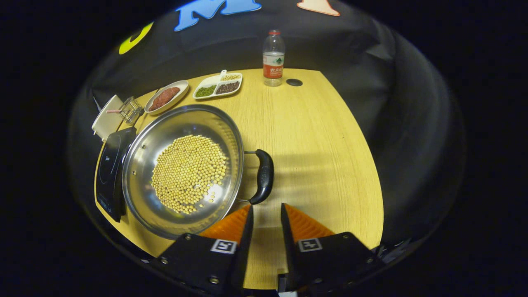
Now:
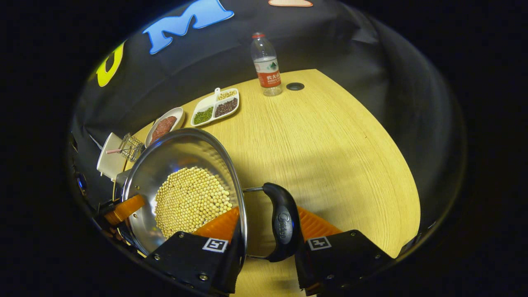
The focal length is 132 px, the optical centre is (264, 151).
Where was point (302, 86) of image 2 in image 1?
[300, 83]
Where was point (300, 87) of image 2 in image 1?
[299, 84]
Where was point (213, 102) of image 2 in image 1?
[217, 81]
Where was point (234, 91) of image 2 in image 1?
[238, 75]
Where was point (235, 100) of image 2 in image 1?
[237, 83]
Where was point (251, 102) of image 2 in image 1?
[250, 88]
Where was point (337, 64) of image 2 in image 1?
[341, 72]
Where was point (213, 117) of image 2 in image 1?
[213, 93]
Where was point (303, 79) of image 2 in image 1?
[304, 77]
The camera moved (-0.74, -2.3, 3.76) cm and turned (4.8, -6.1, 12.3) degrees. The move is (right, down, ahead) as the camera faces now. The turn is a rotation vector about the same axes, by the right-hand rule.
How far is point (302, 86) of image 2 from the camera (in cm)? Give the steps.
Same point in image 1: (300, 83)
Lens distortion: too large to triangulate
Depth: about 35.1 cm
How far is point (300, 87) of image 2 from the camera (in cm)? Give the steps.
Same point in image 1: (299, 84)
Lens distortion: too large to triangulate
Depth: about 34.5 cm
